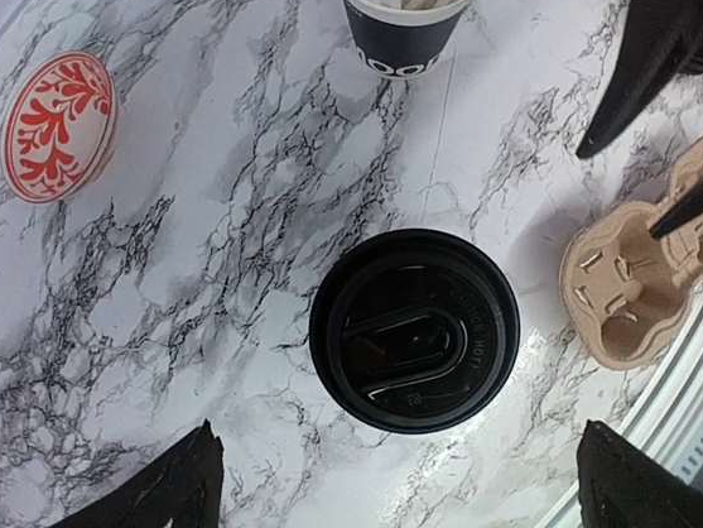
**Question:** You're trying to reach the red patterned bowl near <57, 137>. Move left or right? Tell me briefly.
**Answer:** Easy: left.

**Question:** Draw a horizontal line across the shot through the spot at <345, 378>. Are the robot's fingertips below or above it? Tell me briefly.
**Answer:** The robot's fingertips appear below the spot at <345, 378> in the shot.

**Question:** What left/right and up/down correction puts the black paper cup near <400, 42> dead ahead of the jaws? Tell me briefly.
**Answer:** I'd say 0.1 cm to the right and 9.2 cm up.

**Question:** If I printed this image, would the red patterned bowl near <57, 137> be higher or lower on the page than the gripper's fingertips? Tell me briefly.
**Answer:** The red patterned bowl near <57, 137> is higher in the image.

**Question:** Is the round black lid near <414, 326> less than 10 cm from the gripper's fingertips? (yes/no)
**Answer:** yes

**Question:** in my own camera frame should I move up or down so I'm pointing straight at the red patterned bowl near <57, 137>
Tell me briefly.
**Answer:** Shift up.

